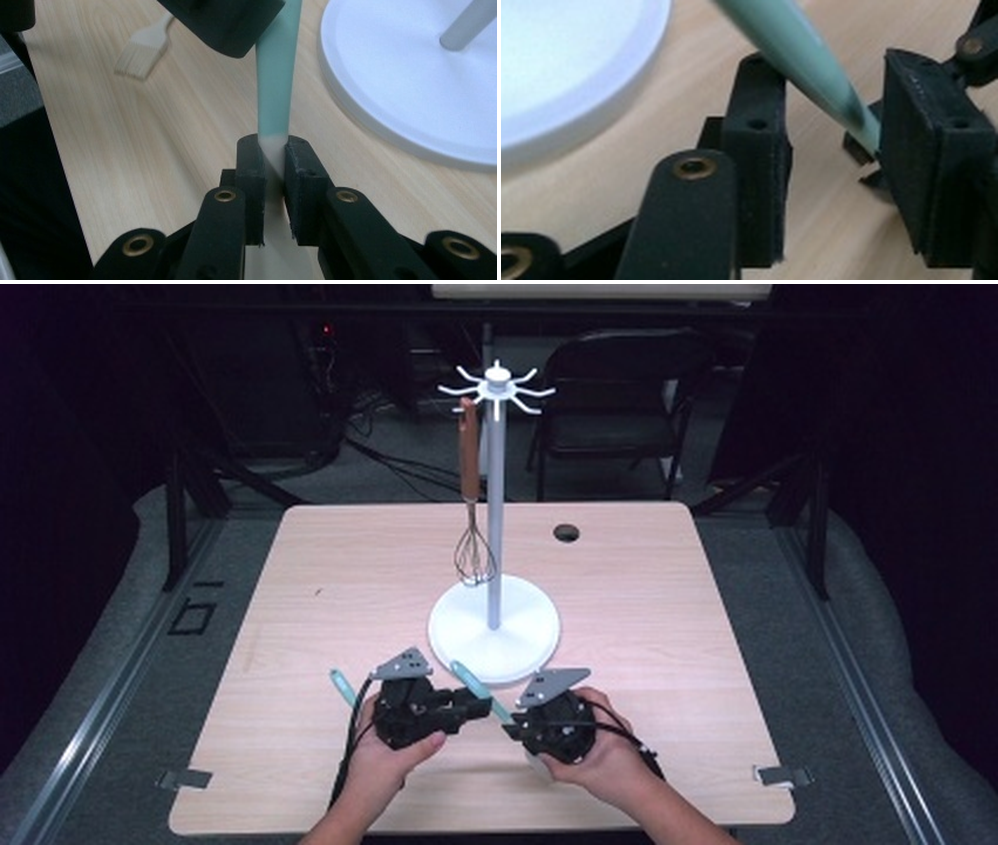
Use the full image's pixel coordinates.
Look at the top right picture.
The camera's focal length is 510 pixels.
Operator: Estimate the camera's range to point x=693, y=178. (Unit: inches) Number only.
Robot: 2.9
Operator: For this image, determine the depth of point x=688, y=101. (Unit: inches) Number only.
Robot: 8.9
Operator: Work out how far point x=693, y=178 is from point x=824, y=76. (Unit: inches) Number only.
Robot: 1.5
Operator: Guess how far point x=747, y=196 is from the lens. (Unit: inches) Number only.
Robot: 3.3
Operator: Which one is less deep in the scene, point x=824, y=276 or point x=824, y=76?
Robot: point x=824, y=76
